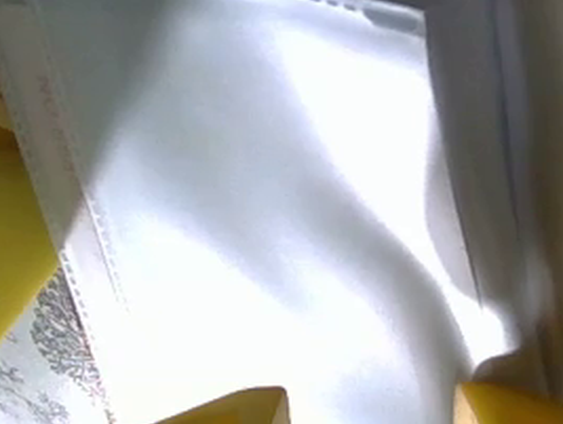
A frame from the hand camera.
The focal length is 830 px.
Input: Along the viewing direction, how far away is point (462, 121)? Reply in plain English.
Output: It's 74 millimeters away.
Input: Please estimate how far point (403, 273) lies from point (462, 121). Reply in plain English.
Output: I get 22 millimeters.
Input: Say the depth of point (201, 51). Reply in plain English.
Output: Roughly 88 millimeters from the viewpoint.
